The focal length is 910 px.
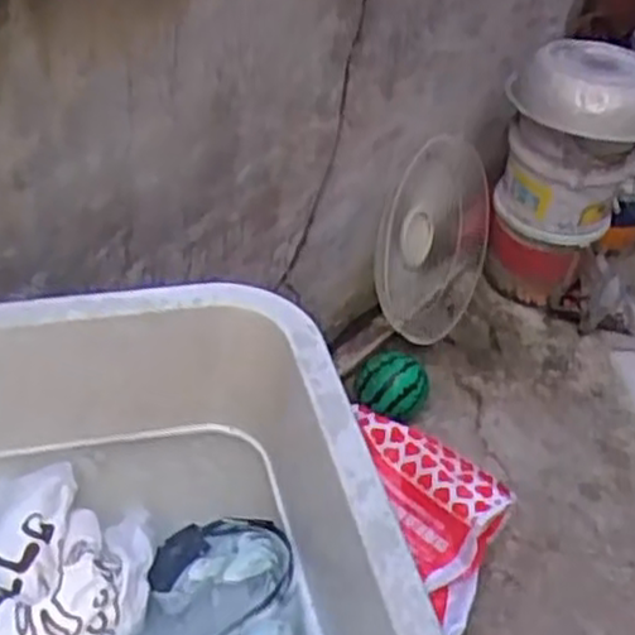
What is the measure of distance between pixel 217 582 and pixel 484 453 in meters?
1.230

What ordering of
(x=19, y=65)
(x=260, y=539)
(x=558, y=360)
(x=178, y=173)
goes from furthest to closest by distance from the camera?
(x=558, y=360), (x=178, y=173), (x=19, y=65), (x=260, y=539)

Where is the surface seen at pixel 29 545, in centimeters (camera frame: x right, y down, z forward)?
(-22.9, 18.2, 73.6)

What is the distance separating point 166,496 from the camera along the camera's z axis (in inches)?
32.03

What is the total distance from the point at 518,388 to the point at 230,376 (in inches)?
53.76

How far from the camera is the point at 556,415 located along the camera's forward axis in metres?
2.014

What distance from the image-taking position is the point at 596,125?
77.83 inches

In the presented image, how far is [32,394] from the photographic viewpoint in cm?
79.7

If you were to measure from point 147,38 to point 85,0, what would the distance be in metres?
0.135

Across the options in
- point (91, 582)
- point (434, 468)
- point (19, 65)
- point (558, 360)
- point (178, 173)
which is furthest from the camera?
point (558, 360)

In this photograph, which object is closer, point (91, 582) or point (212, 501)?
point (91, 582)

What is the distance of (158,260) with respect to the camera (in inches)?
54.63

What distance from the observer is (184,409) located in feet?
2.823

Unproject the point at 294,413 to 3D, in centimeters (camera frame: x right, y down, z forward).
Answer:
(-2.1, 9.0, 86.5)

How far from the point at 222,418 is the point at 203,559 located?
0.152 meters

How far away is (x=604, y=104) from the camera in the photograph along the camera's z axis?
192.5 cm

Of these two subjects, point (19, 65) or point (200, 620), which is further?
point (19, 65)

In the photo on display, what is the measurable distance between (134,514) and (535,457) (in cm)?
126.7

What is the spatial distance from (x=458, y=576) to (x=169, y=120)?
34.68 inches

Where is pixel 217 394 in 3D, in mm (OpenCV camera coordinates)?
(-93, 72, 854)

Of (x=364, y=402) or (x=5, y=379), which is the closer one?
(x=5, y=379)

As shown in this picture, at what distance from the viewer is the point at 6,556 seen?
73.5 centimetres

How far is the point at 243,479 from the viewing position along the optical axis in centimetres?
84.4
